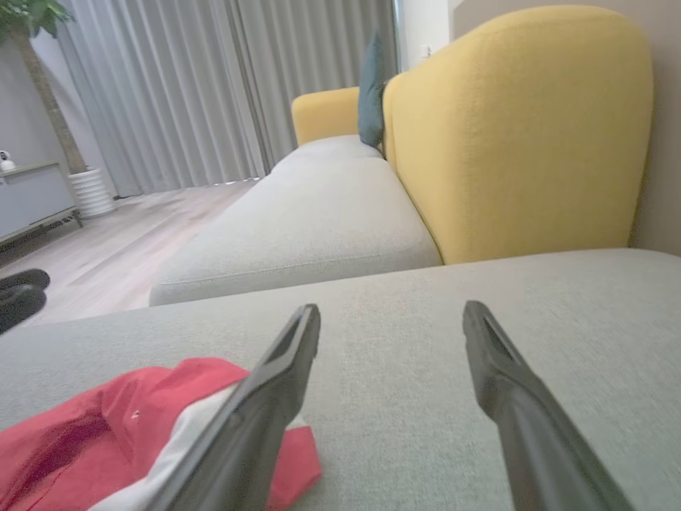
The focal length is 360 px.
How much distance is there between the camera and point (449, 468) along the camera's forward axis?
0.641ft

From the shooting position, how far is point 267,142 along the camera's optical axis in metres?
3.784

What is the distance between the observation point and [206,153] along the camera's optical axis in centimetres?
383.2

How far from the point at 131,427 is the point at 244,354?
149 mm

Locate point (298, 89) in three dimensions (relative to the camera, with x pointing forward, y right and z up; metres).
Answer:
(3.605, -0.392, 1.587)

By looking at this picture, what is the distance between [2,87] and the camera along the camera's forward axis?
2.859 metres

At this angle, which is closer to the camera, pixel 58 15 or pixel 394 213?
pixel 394 213

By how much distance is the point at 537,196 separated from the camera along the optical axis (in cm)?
52.0

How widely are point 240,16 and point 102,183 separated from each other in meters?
1.888

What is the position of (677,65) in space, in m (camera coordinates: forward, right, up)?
(0.452, 0.475, 0.274)

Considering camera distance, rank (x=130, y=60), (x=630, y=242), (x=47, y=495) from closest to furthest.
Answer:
(x=47, y=495), (x=630, y=242), (x=130, y=60)

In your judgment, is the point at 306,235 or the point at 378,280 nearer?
the point at 378,280

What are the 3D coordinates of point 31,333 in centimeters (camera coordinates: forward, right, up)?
(50.1, -40.8, -10.4)

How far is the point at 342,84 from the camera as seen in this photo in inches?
140.67

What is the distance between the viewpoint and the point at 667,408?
0.197m

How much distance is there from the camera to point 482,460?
195 mm

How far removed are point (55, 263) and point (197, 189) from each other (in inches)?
70.55

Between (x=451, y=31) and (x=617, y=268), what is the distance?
1635 millimetres

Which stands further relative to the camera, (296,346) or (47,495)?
(47,495)

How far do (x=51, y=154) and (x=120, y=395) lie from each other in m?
3.845

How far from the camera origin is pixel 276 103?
365.6 cm

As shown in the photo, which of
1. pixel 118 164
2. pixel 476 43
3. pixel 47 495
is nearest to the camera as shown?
pixel 47 495

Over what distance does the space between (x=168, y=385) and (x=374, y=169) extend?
1.176 meters
